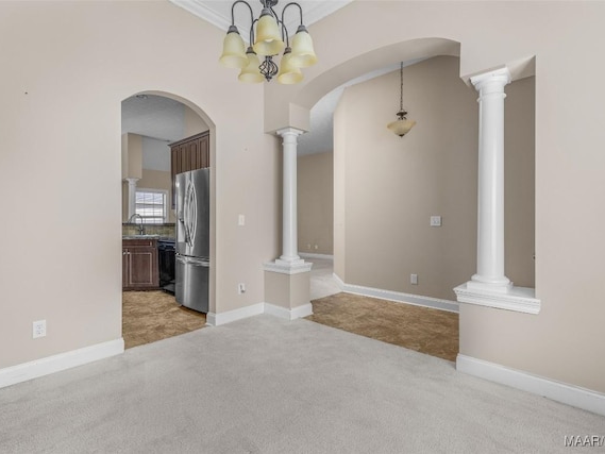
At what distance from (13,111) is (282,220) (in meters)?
2.80

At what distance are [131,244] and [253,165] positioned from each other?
2942 mm

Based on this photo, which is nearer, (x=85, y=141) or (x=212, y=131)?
(x=85, y=141)

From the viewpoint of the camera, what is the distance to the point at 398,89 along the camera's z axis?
4722mm

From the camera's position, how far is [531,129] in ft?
11.2

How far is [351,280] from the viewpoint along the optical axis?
5321mm

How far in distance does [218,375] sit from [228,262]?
151cm

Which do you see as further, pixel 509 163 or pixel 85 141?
pixel 509 163

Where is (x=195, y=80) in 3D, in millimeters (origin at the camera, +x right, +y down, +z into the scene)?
(-1131, -1542, 3384)

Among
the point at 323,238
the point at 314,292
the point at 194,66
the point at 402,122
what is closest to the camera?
the point at 194,66

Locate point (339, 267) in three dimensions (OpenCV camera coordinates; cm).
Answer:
(66, 72, 581)

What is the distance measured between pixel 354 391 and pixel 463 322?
1.01 meters

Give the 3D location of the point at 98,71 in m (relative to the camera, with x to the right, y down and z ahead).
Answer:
(-1.70, -1.29, 2.66)

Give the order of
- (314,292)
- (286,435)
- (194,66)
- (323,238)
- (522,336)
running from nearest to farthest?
(286,435) → (522,336) → (194,66) → (314,292) → (323,238)

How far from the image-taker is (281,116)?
3.92m

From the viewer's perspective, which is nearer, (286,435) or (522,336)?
(286,435)

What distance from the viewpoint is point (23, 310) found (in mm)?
2304

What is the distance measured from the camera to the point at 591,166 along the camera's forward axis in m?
2.07

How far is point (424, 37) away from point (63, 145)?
9.93 feet

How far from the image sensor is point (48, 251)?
2418 mm

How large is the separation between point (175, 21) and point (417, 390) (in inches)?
153

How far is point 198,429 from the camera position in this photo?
180cm

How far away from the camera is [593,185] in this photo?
2.06 metres
